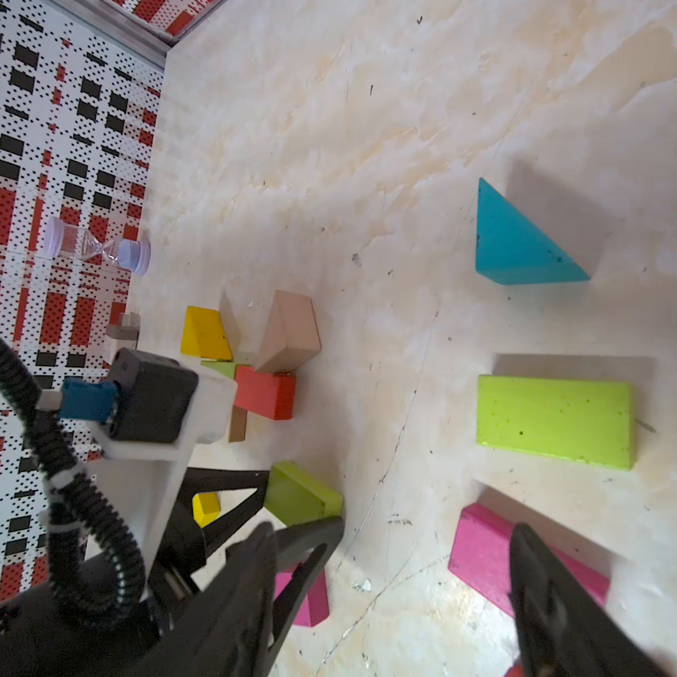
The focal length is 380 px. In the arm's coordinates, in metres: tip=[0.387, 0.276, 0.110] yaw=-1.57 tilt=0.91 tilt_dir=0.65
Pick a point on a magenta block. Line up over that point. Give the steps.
Magenta block: at (477, 553)
Where the gripper would land: (523, 494)
Offset right in the image ≈ -0.016 m
Offset up in the image ≈ -0.022 m
Image right, in the arm's axes = (cos(yaw), sin(yaw)) = (cos(-1.57), sin(-1.57)) = (0.001, -1.000)
Image up, in the arm's axes = (-sin(yaw), cos(yaw)) = (1.000, 0.001)
Move = offset right × image right + offset up × image up = -0.016 × (0.001, -1.000) + (-0.022) × (1.000, 0.001) = (-0.022, 0.016) m
Goal = tip + move = (0.387, 0.276) + (-0.022, 0.016) = (0.365, 0.292) m
Distance to move = √((-0.022)² + 0.016²) = 0.027 m
Already lined up (within 0.02 m)? 0.027 ≥ 0.02, so no
